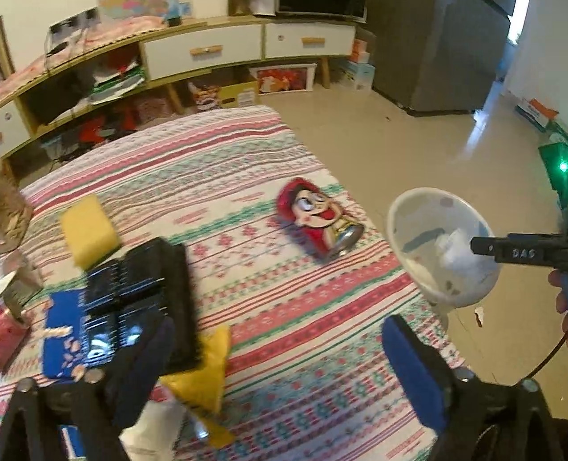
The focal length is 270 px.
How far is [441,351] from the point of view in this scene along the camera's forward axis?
0.708 feet

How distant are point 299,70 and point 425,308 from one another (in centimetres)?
123.5

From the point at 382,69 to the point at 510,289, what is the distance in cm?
120.7

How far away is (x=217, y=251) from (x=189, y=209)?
0.069 metres

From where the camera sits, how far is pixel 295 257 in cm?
27.1

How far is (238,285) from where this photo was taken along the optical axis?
0.819ft

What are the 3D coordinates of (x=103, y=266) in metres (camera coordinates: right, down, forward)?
(-0.163, 0.031, 0.208)

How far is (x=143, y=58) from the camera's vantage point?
0.762m

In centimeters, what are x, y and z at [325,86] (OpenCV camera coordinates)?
(22.0, -75.2, 128.2)

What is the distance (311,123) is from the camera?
3.400 ft

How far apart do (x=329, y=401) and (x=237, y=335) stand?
0.095 metres

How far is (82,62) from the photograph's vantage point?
0.634 metres

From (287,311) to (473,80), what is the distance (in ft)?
5.628

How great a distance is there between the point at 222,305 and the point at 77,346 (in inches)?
5.70

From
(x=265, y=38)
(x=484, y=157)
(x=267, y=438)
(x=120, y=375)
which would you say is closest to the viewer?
(x=120, y=375)

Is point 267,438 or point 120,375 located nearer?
point 120,375

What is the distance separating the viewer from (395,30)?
988mm

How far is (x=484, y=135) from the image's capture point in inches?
48.79

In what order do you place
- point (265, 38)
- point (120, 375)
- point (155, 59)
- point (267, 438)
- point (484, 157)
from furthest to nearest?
point (484, 157) > point (265, 38) > point (155, 59) > point (267, 438) > point (120, 375)

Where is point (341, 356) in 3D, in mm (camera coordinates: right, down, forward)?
(48, 105, 208)

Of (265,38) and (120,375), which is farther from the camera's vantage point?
(265,38)

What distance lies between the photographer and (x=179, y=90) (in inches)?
38.12

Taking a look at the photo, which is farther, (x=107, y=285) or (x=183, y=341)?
(x=107, y=285)
